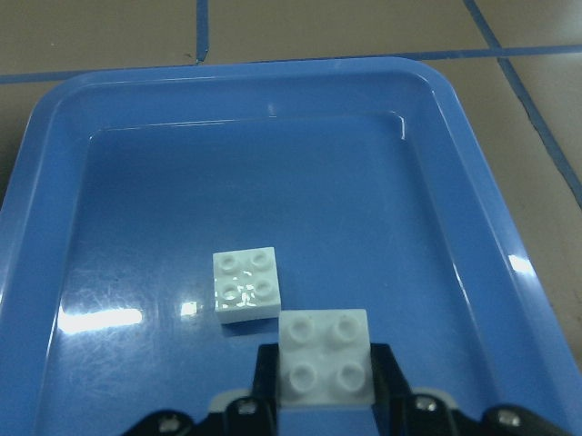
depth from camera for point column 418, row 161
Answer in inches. I'd say 11.0in.
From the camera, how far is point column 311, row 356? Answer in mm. That's 147mm.
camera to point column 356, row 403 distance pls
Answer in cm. Point column 356, row 403 sits about 14.0cm away.
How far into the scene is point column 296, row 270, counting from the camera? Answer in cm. Around 23.7cm.
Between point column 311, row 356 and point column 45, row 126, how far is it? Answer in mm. It comes to 211mm.
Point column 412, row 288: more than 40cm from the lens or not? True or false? false
